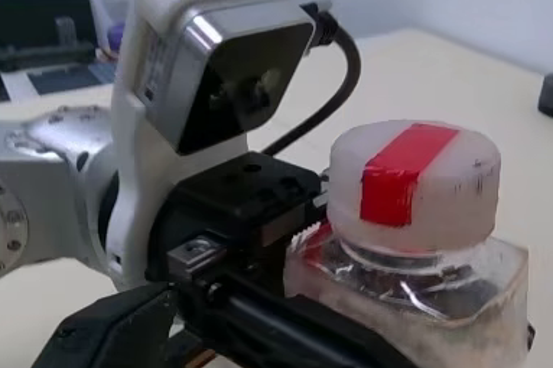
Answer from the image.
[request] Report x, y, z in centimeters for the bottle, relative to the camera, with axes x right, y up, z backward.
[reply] (2.0, -0.3, -12.4)
